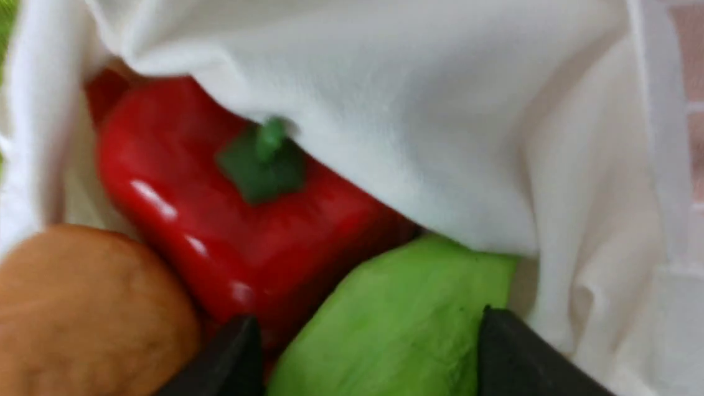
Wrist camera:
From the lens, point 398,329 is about 113 millimetres away.
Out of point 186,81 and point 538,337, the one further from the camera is point 186,81.
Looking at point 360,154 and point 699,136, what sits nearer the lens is point 360,154.
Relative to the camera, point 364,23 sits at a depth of 126 millimetres.
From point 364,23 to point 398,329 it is 67 millimetres.
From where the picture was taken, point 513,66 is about 139 millimetres away.
